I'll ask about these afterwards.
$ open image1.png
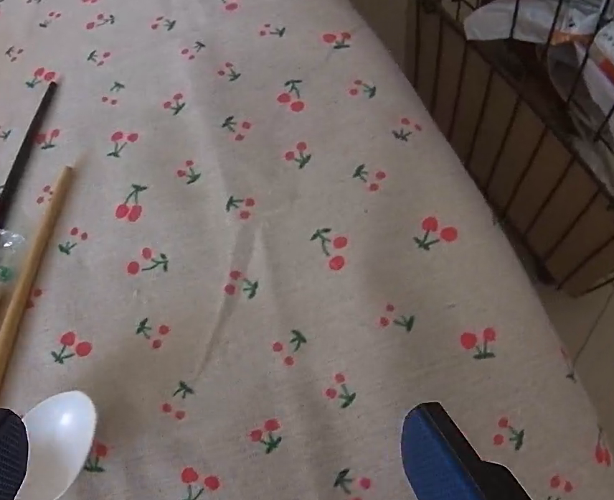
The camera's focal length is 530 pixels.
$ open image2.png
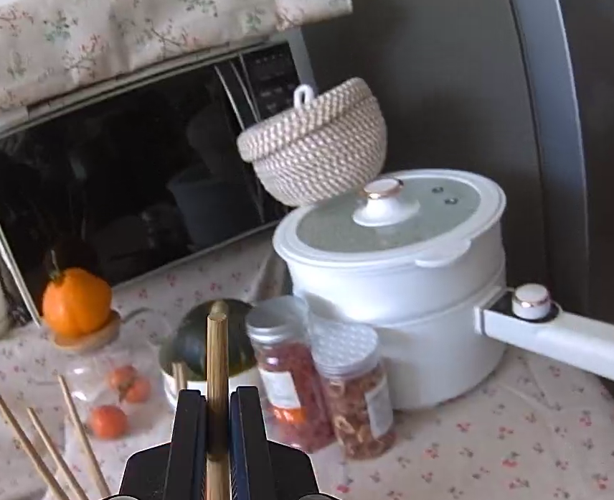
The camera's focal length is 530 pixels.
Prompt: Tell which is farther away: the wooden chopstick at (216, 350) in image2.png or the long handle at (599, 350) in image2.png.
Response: the long handle

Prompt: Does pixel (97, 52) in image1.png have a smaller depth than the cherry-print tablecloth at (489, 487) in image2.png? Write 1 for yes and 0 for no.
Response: 1

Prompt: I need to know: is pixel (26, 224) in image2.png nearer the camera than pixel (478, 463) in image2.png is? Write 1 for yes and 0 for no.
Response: 0

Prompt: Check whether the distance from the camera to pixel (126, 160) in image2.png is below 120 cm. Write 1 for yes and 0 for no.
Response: 1

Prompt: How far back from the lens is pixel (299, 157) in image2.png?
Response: 56.3 cm

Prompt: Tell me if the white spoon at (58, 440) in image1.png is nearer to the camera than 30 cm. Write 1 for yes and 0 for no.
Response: 1

